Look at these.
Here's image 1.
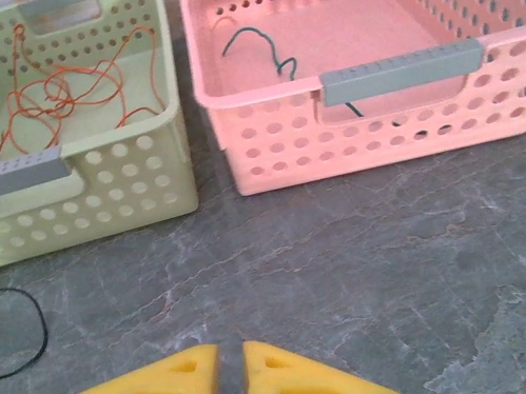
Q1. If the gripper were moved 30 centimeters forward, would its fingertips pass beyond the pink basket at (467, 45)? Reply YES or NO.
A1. YES

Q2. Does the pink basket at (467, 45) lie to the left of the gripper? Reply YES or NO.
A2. NO

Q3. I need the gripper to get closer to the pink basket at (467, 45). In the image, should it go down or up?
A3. Up

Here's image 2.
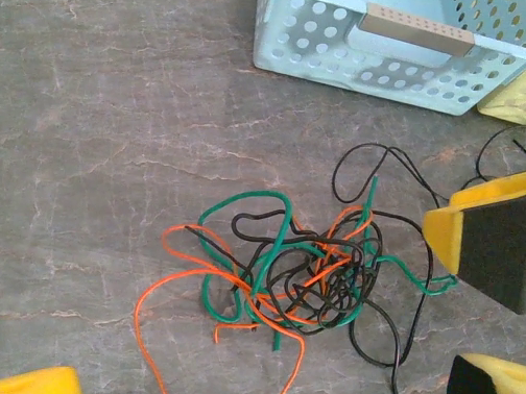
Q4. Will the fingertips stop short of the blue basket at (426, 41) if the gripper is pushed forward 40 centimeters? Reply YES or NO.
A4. NO

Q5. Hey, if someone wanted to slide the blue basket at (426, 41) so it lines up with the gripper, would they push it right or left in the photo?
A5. Left

